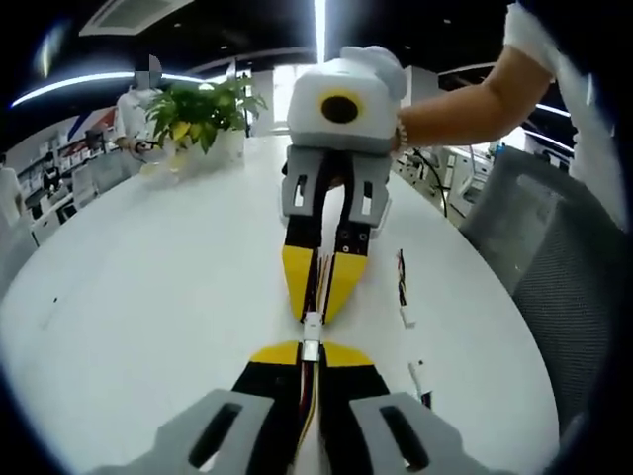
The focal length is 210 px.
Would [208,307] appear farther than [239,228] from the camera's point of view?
No

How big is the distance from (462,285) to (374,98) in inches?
7.49

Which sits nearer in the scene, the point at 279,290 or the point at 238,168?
the point at 279,290

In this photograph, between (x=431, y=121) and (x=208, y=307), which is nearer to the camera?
(x=208, y=307)

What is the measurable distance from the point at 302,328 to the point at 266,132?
223.14 inches

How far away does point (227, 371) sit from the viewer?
110 mm

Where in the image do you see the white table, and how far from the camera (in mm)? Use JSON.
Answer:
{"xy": [148, 298], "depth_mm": 153}

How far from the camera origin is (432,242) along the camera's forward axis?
9.45 inches

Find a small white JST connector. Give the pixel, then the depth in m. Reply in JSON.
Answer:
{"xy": [311, 325], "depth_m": 0.129}

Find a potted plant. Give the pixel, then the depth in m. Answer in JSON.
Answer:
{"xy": [204, 114], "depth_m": 0.437}

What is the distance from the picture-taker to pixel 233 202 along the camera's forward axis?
1.109 ft

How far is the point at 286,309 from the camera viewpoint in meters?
0.16

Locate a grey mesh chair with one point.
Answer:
[554,257]

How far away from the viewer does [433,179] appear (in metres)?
3.01

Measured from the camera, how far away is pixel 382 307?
159 mm

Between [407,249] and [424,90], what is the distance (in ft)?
17.19

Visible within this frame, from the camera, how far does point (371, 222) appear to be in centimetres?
13.8

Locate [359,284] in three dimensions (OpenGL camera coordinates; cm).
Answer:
(4.0, -3.5, -18.1)

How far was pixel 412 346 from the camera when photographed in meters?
0.13

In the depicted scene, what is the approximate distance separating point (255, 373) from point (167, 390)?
90 millimetres

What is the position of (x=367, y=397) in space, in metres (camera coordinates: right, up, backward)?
(0.018, -0.051, -0.055)

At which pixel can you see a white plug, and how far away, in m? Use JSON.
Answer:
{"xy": [406, 317], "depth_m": 0.148}
